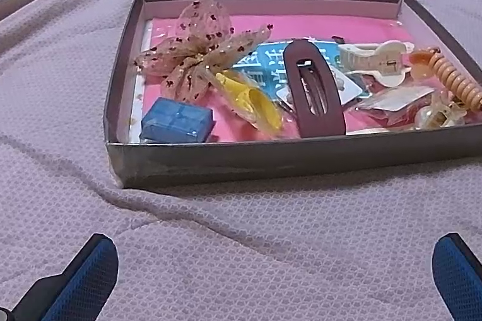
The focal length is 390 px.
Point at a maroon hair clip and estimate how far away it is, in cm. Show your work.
Pixel: (312, 89)
Edges: (290, 93), (335, 83)
Size in pixels = √((335 − 290)² + (93 − 83)²) = 46 px
Actual size ≈ 3.5 cm
Depth = focal length × actual size ÷ size in pixels = 390 × 3.5 ÷ 46 = 29.7 cm
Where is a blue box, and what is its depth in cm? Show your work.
Pixel: (176, 123)
Edges: (142, 119), (215, 124)
Size in pixels = √((215 − 142)² + (124 − 119)²) = 73 px
Actual size ≈ 4.9 cm
Depth = focal length × actual size ÷ size in pixels = 390 × 4.9 ÷ 73 = 26.2 cm
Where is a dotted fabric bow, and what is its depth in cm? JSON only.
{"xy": [193, 50], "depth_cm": 30.8}
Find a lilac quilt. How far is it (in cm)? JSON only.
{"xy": [273, 248], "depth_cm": 21.9}
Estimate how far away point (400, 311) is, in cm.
19.6
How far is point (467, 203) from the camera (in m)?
0.26
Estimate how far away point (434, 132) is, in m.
0.25
